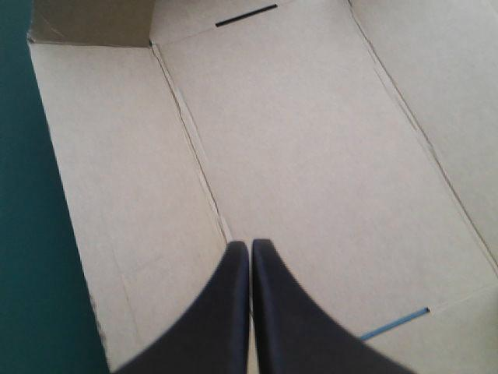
Robot, is the narrower strip at (415, 315) under 0.35 m from your finger tips? Return a boolean.
Answer:
True
